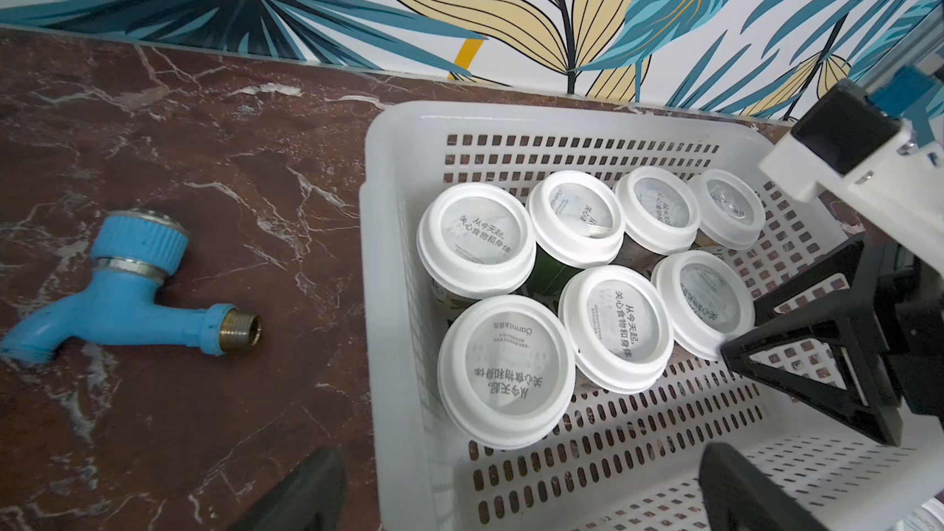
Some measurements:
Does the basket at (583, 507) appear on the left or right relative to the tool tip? right
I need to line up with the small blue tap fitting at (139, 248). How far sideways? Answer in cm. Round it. 22 cm left
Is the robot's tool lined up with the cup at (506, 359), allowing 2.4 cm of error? no
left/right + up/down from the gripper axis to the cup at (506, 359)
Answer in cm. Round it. 1 cm left, 5 cm down
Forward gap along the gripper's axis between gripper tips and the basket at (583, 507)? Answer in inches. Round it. 3 in
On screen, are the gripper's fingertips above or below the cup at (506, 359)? below
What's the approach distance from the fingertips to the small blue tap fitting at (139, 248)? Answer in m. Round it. 0.13 m
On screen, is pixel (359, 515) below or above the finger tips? below
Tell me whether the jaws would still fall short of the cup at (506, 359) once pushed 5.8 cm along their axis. yes
